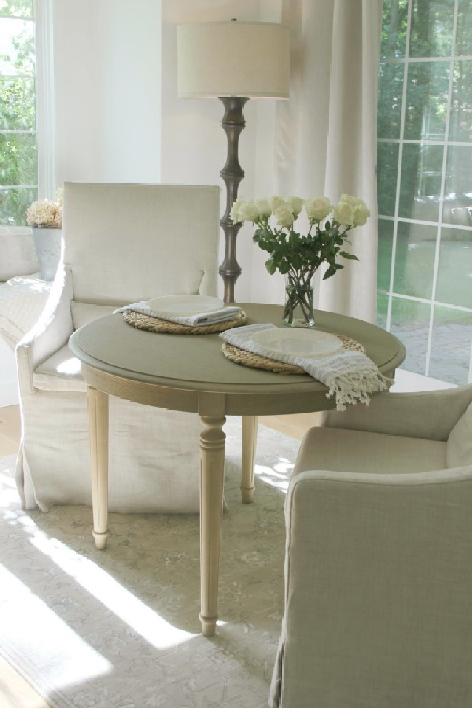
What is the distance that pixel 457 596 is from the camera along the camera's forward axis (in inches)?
63.0

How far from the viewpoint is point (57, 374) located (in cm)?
261

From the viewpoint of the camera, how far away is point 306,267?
2223mm

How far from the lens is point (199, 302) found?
253 centimetres

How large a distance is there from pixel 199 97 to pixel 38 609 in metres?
2.30

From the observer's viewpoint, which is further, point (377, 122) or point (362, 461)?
point (377, 122)

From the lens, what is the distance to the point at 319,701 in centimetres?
169

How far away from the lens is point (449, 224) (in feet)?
11.4

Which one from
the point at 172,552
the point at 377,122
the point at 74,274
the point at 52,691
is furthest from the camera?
the point at 377,122

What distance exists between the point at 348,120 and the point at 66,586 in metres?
2.32

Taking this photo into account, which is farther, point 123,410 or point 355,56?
point 355,56

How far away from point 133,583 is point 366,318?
1809 millimetres

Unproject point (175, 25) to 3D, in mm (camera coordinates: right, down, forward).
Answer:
(-278, -1516, 3758)

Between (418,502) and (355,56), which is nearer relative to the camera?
(418,502)

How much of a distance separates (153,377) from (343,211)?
0.69m

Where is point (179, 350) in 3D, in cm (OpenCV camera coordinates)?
(-15, -1, 214)

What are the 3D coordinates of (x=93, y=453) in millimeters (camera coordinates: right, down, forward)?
(-426, 295, 2428)

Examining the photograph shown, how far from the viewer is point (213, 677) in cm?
195

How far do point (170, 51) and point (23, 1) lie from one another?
84cm

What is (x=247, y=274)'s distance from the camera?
14.3ft

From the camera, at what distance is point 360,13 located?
3486 millimetres

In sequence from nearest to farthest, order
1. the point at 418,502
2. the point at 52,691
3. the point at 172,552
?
the point at 418,502, the point at 52,691, the point at 172,552

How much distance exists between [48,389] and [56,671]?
37.8 inches
